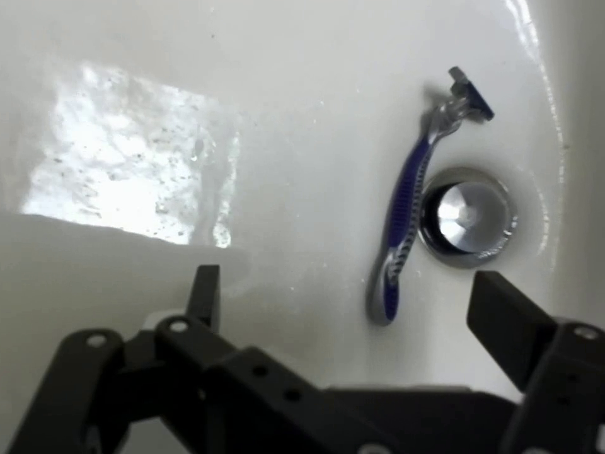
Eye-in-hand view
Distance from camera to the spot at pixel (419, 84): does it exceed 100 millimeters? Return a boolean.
True
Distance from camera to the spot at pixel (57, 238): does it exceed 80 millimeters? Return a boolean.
True
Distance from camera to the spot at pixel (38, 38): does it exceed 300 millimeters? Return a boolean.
False
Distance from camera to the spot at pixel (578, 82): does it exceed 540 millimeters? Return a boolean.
False
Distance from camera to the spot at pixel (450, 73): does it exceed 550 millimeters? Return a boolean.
False
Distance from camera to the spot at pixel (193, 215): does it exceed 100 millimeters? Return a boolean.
True
